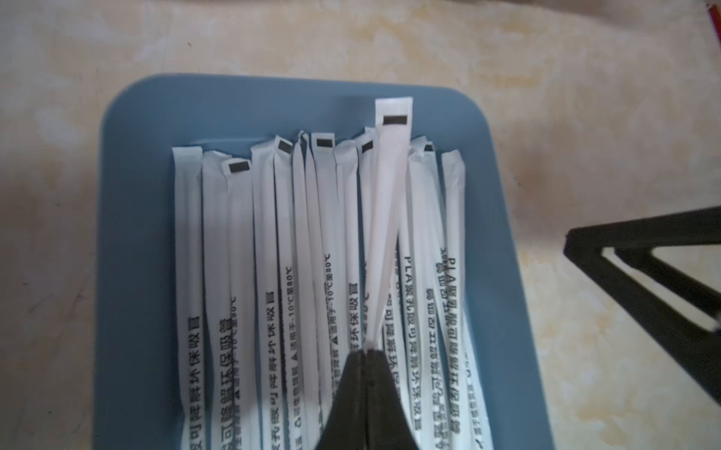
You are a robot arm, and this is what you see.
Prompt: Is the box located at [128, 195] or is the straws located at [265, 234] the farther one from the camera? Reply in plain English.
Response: Probably the straws.

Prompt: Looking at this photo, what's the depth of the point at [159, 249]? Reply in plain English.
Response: The depth is 12.2 cm.

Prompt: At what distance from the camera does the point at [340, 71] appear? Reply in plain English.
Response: About 17.5 cm.

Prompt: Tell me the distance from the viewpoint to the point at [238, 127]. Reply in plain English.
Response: Around 14.4 cm.

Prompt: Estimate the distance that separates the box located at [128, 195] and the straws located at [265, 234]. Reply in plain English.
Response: Around 5.8 cm.

